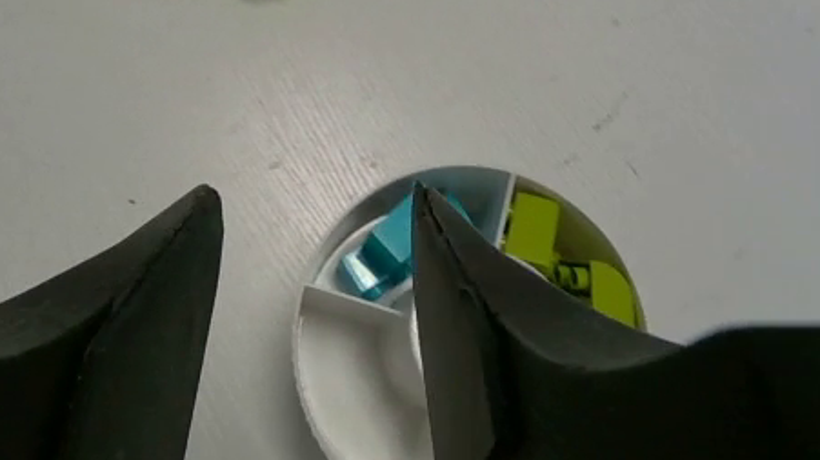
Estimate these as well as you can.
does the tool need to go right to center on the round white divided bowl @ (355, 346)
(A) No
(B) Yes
(B) Yes

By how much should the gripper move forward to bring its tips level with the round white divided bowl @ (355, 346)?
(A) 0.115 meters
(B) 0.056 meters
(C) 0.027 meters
(B) 0.056 meters

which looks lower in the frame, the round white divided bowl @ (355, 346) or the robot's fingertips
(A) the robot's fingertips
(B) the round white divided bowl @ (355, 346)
(B) the round white divided bowl @ (355, 346)

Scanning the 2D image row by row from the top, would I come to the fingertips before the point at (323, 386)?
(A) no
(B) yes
(B) yes

